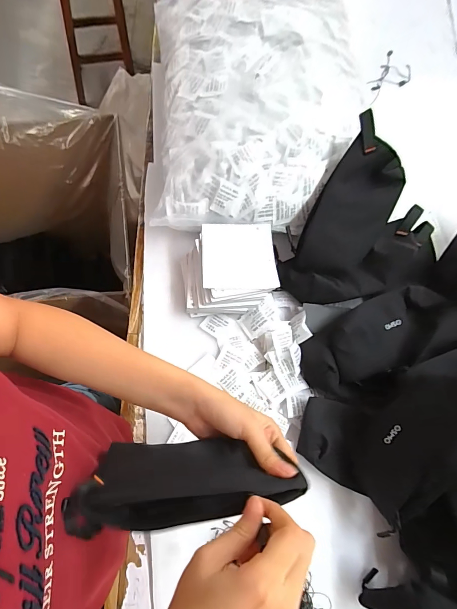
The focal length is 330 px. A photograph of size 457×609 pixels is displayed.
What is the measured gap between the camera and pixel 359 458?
0.428 meters

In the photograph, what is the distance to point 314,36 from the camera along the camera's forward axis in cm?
66.4

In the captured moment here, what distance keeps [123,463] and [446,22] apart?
111.8 centimetres

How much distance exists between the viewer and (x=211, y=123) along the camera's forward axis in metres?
0.564

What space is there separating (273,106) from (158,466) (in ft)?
1.732

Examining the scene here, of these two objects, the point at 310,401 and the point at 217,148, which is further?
the point at 217,148

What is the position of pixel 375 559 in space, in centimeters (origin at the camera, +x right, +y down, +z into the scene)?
(18.9, 33.5, 40.7)

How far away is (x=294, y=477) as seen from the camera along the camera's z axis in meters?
0.266

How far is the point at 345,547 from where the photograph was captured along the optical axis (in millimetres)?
410

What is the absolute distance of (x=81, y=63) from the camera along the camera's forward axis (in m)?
1.668

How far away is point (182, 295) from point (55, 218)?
72.3 cm

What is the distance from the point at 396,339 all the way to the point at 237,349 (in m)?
0.214

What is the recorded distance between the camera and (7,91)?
2.582ft

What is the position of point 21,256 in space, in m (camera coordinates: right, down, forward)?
(-0.720, -0.154, 1.100)

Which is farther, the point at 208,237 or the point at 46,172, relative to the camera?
the point at 46,172

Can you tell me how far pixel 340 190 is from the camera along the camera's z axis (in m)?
0.560

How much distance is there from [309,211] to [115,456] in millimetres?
451

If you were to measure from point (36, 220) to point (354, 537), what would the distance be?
3.674 ft

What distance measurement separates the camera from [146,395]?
328mm

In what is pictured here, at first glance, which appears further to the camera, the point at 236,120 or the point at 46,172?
the point at 46,172

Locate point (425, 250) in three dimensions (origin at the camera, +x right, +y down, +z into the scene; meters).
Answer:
(0.282, -0.064, 0.592)

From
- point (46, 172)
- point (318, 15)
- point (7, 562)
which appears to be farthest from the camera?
point (46, 172)

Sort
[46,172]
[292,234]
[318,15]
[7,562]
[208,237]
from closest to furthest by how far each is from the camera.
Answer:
[7,562] → [208,237] → [292,234] → [318,15] → [46,172]
